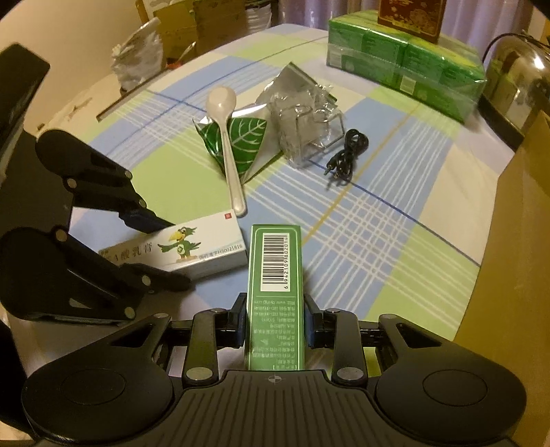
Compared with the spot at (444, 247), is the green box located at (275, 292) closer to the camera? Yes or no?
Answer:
yes
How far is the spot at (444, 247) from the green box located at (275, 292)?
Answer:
17.8 centimeters
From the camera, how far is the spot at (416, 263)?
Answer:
19.7 centimeters
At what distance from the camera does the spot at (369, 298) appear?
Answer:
18.5 centimeters
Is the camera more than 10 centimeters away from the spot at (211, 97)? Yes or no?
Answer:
yes
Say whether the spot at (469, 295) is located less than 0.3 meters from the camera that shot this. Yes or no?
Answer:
yes
